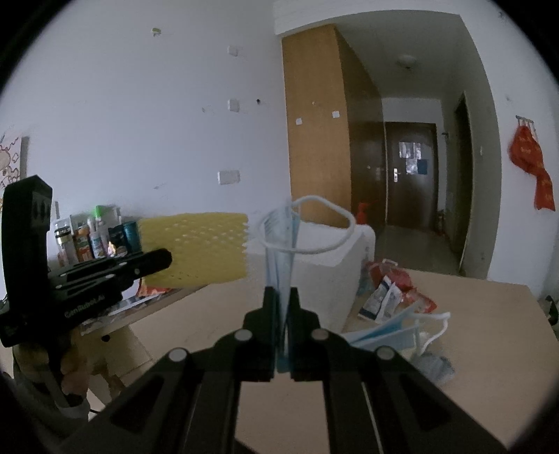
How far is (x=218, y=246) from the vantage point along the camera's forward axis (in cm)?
19.9

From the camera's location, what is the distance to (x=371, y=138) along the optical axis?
7.364ft

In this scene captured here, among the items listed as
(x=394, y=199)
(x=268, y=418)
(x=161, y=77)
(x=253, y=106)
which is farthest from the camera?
(x=394, y=199)

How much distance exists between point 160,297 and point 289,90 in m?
2.00

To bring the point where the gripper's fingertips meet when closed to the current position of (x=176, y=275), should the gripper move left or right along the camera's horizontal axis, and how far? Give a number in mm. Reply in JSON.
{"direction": "left", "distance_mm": 94}

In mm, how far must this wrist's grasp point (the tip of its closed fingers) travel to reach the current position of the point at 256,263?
194

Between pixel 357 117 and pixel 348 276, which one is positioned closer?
pixel 348 276

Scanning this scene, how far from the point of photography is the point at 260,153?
1576 millimetres

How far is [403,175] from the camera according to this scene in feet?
10.90

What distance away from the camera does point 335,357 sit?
0.07 m

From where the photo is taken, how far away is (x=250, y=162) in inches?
59.33

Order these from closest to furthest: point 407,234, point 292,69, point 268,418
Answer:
point 268,418
point 292,69
point 407,234

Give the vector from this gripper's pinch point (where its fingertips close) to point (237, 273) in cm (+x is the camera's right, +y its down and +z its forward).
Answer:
(-4.3, -0.1, 8.1)

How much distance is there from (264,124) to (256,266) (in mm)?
1571

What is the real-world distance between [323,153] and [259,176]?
593 millimetres

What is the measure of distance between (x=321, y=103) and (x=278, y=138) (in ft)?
1.65

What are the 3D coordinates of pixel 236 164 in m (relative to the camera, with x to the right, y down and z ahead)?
(-0.293, -0.504, 1.398)

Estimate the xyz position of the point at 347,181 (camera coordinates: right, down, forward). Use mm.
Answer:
(564, -461, 1657)

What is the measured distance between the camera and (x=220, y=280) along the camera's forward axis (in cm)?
20.1

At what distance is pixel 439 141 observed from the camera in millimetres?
2716

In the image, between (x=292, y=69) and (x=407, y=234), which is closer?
(x=292, y=69)

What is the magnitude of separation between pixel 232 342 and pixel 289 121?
2048 millimetres

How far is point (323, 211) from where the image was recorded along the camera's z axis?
1.86 m

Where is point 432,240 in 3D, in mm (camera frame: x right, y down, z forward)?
(2467, 39, 2796)

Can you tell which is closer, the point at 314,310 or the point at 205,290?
the point at 314,310

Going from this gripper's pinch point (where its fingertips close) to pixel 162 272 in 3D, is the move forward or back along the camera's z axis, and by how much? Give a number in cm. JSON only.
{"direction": "forward", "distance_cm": 4.2}

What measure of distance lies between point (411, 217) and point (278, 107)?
3.12 m
